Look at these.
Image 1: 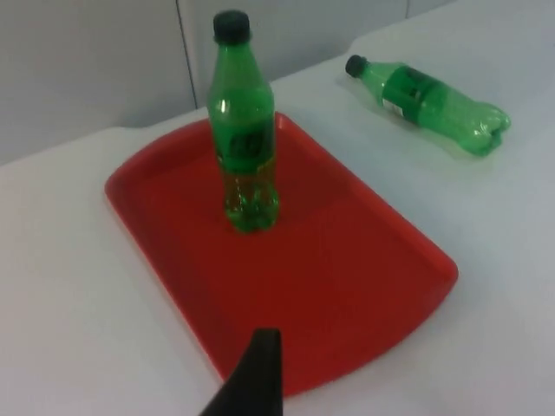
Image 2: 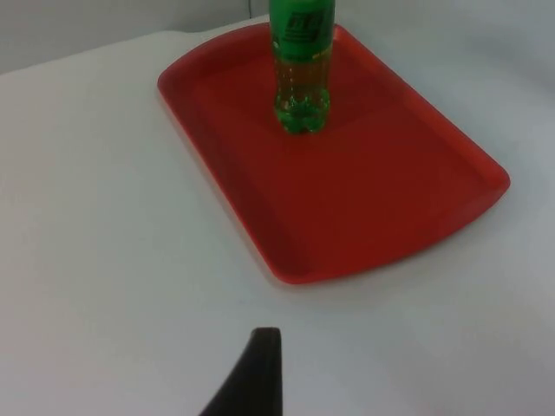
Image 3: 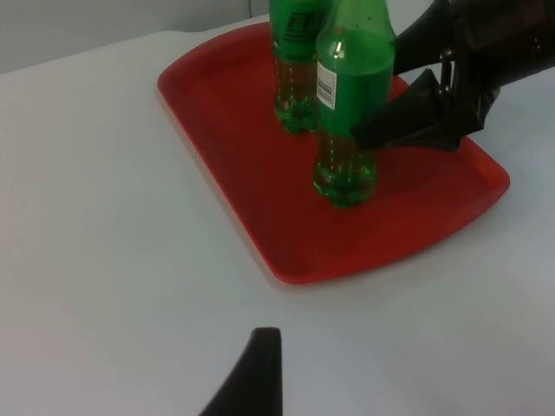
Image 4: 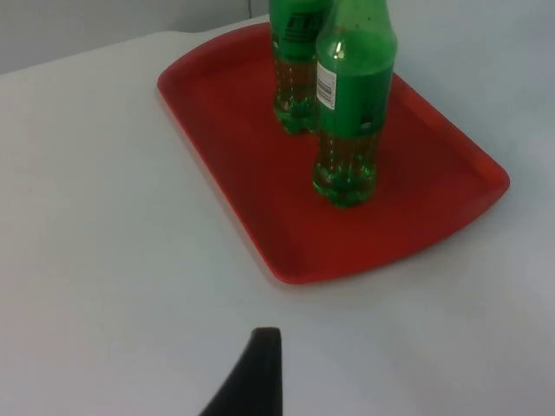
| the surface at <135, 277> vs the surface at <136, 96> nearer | The surface at <135, 277>. |
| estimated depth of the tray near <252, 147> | 57 centimetres. |
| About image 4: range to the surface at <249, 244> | 49 centimetres. |
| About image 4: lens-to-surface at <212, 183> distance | 54 centimetres. |
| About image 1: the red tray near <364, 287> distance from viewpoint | 53 centimetres. |
